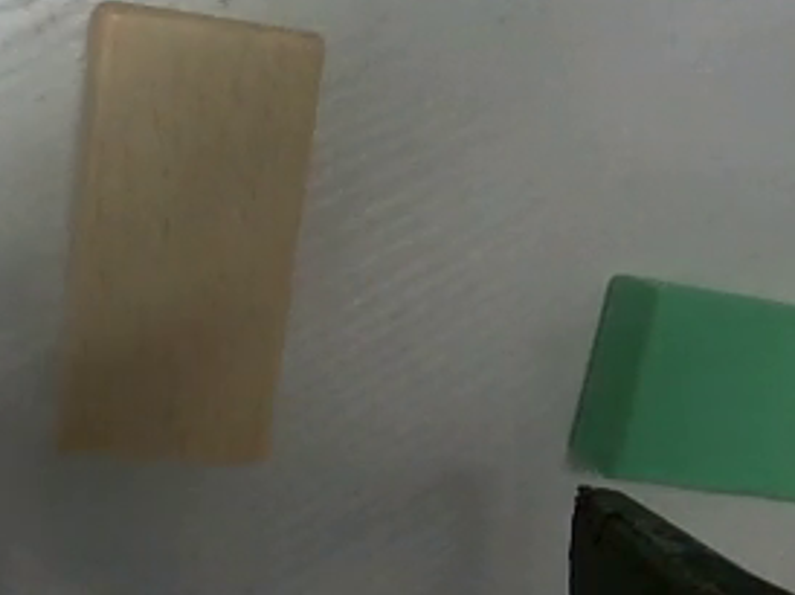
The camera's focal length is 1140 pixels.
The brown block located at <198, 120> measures 2.9cm across.
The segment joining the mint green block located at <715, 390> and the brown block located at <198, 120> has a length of 8.6cm.
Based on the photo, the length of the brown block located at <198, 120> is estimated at 5.7cm.
